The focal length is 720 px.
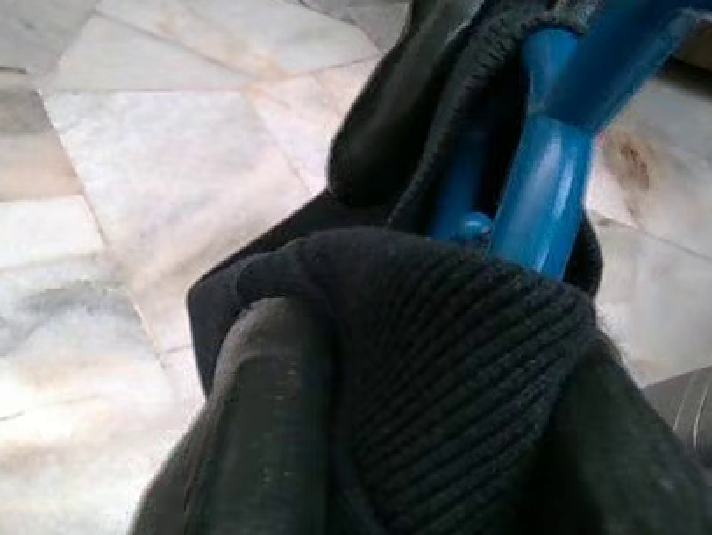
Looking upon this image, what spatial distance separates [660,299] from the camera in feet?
3.713

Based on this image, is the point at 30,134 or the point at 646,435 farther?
the point at 30,134

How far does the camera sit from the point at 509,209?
88mm

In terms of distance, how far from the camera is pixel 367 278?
0.075 m

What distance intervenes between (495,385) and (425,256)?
0.57 inches

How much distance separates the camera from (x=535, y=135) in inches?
3.60

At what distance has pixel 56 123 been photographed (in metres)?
1.099

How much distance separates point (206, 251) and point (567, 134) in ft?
3.136

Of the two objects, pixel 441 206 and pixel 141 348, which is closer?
pixel 441 206

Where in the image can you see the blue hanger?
(546, 176)

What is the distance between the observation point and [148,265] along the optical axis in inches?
38.62

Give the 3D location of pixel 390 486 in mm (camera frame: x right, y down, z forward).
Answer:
(3, 21, 66)

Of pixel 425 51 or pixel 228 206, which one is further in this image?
pixel 228 206

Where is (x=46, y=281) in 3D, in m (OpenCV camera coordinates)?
(-0.412, 0.019, 0.935)

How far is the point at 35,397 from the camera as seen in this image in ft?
2.765

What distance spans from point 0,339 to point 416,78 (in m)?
0.887

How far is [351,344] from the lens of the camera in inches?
2.97

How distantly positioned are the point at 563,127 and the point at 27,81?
1218mm
